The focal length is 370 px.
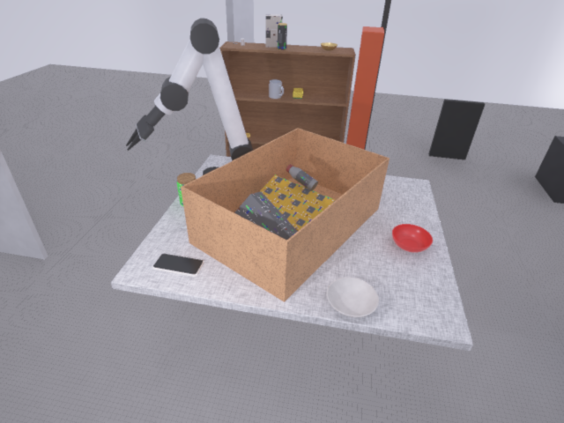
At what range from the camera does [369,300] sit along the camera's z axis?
1.04m

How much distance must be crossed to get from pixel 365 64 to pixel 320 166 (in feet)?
2.90

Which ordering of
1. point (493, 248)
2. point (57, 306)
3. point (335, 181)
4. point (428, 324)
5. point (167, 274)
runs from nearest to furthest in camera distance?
point (428, 324) → point (167, 274) → point (335, 181) → point (57, 306) → point (493, 248)

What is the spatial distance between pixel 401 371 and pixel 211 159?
1.33 meters

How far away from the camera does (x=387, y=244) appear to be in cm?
126.1

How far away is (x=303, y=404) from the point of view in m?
1.60

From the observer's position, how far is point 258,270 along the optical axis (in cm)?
105.0

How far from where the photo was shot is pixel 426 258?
47.56 inches

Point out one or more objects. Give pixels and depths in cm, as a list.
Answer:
- phone [178, 264]: 113.8 cm
- bowl [411, 238]: 128.4 cm
- bottle [302, 177]: 129.7 cm

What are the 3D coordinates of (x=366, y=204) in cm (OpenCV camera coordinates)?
(29.4, -2.6, 129.1)

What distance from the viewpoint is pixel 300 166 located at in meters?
1.58

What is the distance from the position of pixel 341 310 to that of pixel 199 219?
49.4cm

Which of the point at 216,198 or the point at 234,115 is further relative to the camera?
the point at 234,115

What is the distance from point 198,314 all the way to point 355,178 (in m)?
1.14

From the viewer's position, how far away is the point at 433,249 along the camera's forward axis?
1.25 metres

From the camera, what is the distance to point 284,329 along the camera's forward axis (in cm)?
191.5

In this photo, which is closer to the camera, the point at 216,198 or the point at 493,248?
the point at 216,198

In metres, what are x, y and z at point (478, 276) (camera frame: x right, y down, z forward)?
(1.212, 0.398, 2.276)
